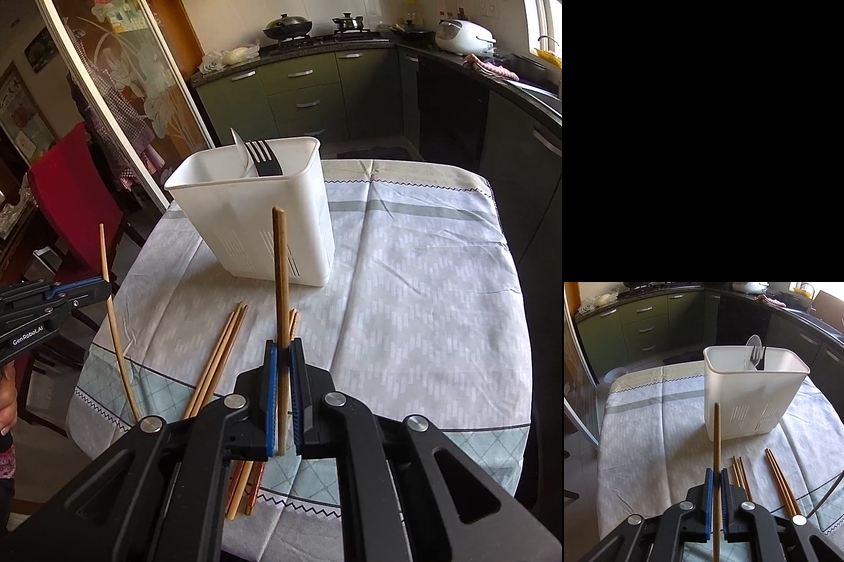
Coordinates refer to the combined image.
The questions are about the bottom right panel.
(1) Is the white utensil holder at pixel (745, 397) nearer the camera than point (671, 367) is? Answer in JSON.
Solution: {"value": true}
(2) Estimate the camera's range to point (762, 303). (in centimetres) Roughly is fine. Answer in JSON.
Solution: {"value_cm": 86}
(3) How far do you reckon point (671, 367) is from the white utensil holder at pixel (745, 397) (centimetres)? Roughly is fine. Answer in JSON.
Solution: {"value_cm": 30}
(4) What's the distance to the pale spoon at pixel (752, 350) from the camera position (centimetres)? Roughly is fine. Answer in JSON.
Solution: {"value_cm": 22}
